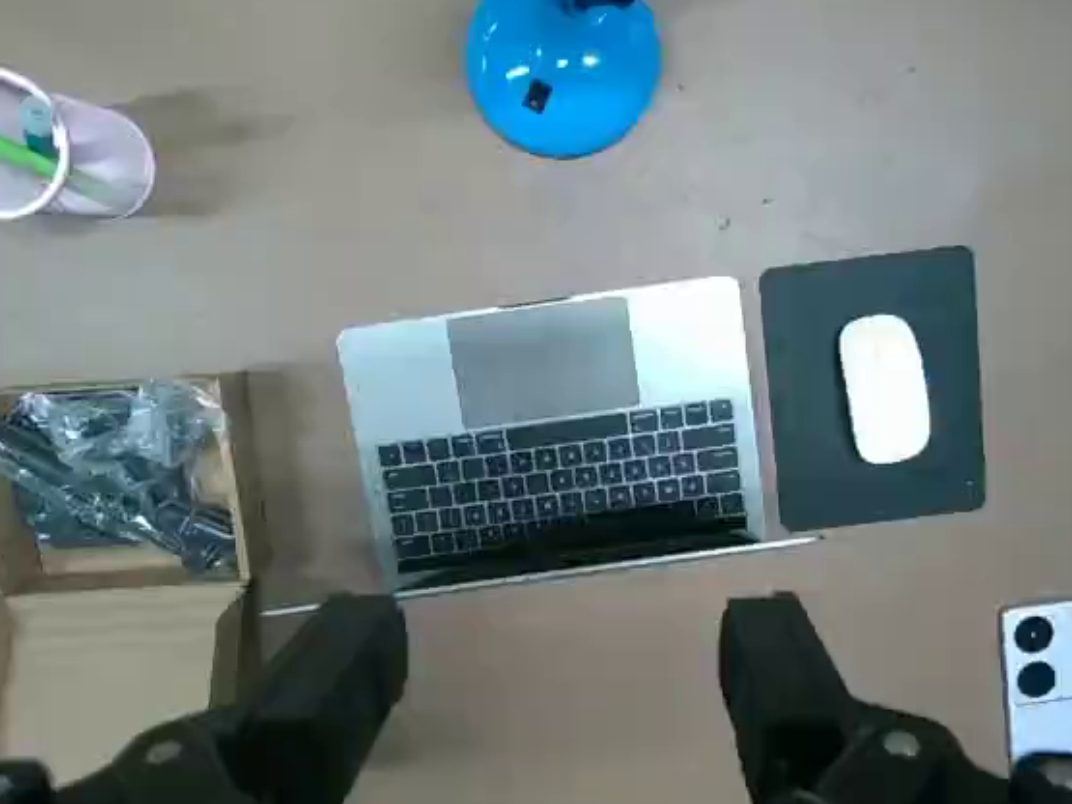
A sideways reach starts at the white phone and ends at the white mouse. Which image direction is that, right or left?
Left
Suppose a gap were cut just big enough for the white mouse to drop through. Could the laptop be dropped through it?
No
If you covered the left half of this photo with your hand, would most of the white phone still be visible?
Yes
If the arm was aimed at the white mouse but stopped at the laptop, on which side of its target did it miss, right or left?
Left
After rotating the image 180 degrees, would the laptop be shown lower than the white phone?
Yes
